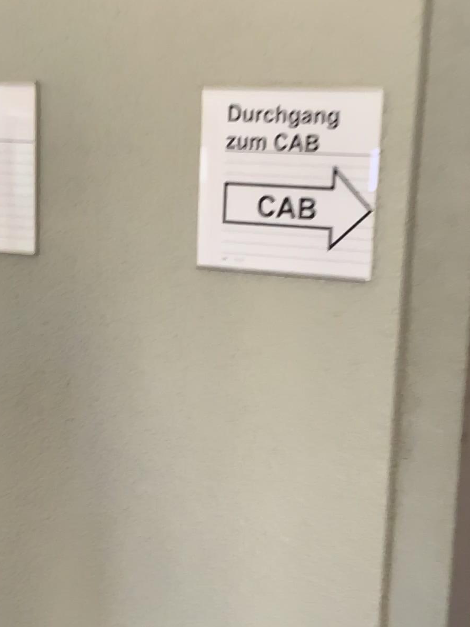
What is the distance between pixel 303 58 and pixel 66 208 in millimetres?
349

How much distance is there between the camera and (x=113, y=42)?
102 cm

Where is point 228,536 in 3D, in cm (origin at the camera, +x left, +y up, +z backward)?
(1, -27, -105)

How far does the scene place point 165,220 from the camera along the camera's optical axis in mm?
1025

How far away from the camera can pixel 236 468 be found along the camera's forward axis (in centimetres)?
103

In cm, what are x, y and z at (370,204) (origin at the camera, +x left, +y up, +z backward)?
(-15, 12, -93)

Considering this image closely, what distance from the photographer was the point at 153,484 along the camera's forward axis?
1.07 m

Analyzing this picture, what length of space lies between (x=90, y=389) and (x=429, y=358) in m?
0.44

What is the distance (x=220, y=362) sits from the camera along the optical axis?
3.35ft

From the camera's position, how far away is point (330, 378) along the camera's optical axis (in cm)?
98

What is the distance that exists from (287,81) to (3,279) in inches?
17.7

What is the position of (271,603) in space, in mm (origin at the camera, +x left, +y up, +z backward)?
(-45, -355, -1037)

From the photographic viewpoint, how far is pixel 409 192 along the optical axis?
0.92 m

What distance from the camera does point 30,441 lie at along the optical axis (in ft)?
3.69

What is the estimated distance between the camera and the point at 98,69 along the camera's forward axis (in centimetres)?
103

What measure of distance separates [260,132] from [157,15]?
187mm
